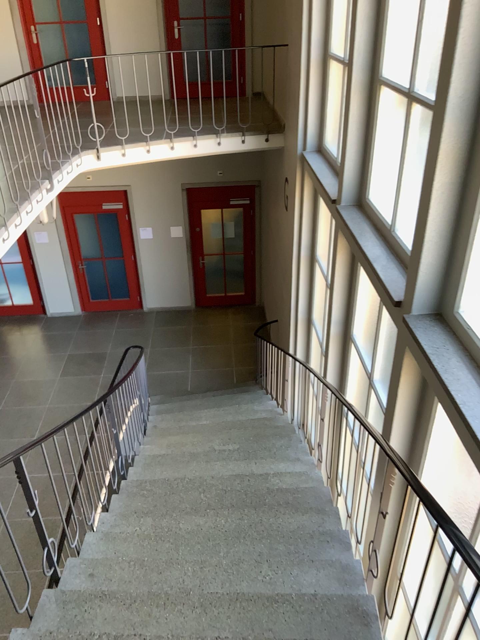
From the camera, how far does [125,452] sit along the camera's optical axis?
4.65 m

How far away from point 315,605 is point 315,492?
1.41 m

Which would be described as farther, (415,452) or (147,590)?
(415,452)

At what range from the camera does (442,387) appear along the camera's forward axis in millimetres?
2299

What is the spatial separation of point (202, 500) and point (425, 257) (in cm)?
236

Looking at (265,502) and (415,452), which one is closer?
(415,452)

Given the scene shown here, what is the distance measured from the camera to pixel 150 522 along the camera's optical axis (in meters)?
3.50

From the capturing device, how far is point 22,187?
4293 millimetres

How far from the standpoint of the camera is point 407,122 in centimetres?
316

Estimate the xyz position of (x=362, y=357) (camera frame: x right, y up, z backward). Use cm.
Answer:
(98, -35, -425)

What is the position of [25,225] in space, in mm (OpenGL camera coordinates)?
(-1764, 726, -4410)

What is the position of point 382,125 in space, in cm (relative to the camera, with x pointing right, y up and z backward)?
(98, 128, -364)

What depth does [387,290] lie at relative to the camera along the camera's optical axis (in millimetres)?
3049

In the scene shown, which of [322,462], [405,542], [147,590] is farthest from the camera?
[322,462]

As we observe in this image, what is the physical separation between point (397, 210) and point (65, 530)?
8.91ft

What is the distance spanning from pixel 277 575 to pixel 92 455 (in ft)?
4.65

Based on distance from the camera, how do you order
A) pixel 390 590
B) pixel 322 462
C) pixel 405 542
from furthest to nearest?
1. pixel 322 462
2. pixel 390 590
3. pixel 405 542

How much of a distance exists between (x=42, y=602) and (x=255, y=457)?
246 cm

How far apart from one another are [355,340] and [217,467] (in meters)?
1.57

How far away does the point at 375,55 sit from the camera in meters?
3.69

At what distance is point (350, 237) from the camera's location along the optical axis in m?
3.96

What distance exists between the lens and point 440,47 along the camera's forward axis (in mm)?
2393

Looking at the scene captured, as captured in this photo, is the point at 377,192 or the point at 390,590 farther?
the point at 377,192
